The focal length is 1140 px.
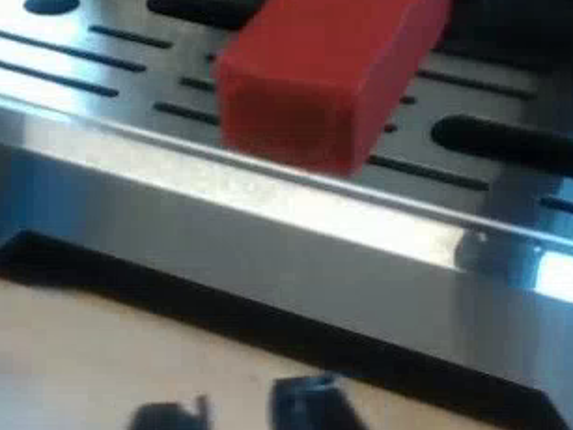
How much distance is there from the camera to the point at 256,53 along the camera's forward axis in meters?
0.153

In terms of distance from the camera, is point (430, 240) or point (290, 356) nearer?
point (430, 240)

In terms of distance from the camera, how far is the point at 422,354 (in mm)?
286

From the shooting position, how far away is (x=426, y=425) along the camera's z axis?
30.0 cm

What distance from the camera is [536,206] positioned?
28.3 cm

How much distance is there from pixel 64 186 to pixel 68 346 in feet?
0.156

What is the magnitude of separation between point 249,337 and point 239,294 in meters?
0.027

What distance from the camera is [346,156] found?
15.2 cm

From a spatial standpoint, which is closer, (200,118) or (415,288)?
(415,288)

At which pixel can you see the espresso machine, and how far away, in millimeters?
[168,189], 298 millimeters

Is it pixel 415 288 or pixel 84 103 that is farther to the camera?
pixel 84 103

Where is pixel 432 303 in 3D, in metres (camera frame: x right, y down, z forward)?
(0.035, 0.022, 0.278)

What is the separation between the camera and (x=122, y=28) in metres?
0.357

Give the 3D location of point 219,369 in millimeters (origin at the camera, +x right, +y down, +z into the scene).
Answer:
(-19, 43, 317)

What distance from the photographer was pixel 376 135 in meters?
0.160

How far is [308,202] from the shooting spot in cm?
28.9

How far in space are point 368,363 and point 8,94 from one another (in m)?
0.128

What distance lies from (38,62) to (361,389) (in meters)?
0.136
